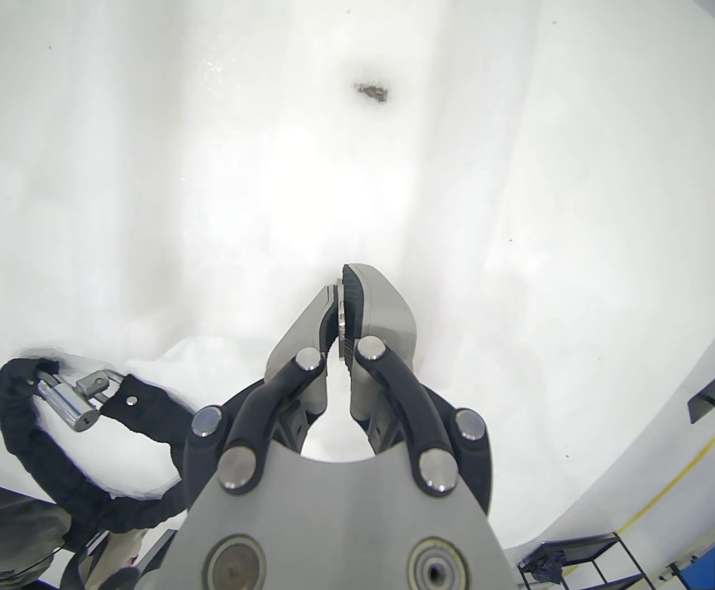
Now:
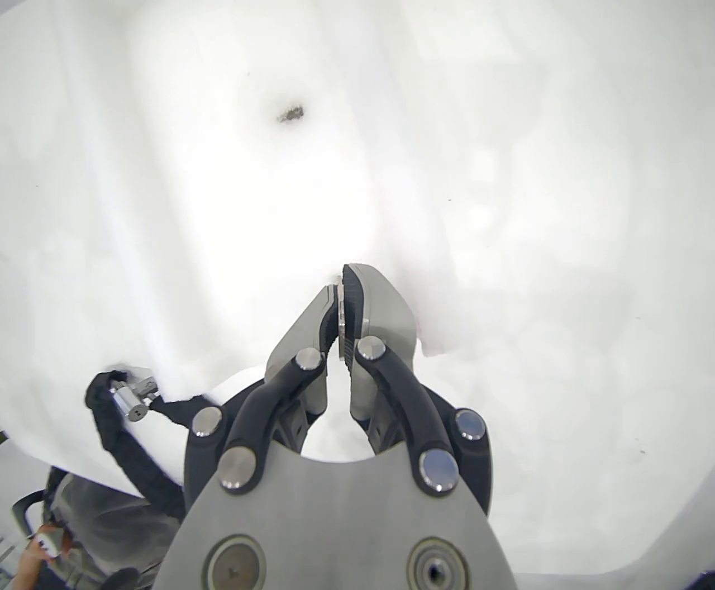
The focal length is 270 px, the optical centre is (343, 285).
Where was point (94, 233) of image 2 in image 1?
[48, 167]
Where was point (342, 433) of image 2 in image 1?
[332, 439]
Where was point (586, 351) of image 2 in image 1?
[559, 378]
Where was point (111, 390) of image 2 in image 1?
[40, 385]
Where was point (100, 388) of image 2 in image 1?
[18, 379]
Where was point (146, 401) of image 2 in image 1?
[95, 403]
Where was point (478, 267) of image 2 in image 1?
[511, 302]
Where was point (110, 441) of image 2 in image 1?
[21, 444]
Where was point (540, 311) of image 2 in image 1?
[540, 344]
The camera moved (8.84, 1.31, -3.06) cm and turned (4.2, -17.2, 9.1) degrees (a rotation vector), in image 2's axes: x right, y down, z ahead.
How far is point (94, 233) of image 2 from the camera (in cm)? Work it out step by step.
Same point in image 1: (48, 167)
Lens distortion: too large to triangulate
Estimated depth ≈ 23.3 cm
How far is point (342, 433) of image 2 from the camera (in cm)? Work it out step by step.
Same point in image 1: (332, 439)
Lens distortion: small
Corrected for the turn = (332, 439) rotated by (-4.2, 17.2, -9.1) degrees = (445, 468)
Disparity in x = 445 - 342 = 103 px
Pixels from centre = 445 - 343 = 102 px
Depth = (focal length × move right - pixels from centre × move ahead) / disparity = (270 × 8.84 - 102 × (-3.06)) / 103 = (2386.8 - (-312.12)) / 103 = 2698.92 / 103 = 26.2 cm
